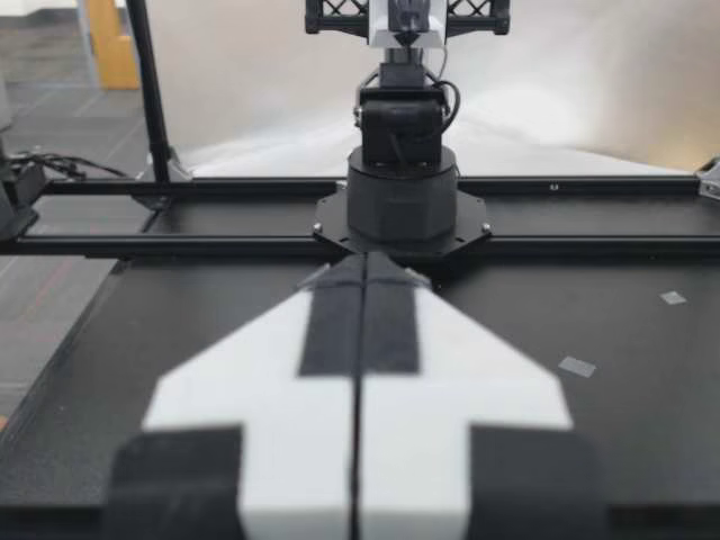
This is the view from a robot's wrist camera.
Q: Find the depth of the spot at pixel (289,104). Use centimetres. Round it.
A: 102 cm from the camera.
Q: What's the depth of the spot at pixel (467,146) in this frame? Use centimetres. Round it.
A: Depth: 105 cm.
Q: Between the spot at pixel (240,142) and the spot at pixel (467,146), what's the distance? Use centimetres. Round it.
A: It comes to 33 cm.
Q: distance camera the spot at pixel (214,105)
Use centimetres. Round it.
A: About 100 cm.
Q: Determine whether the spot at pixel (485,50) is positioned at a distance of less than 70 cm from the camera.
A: No
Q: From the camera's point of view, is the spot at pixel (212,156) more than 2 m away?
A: No
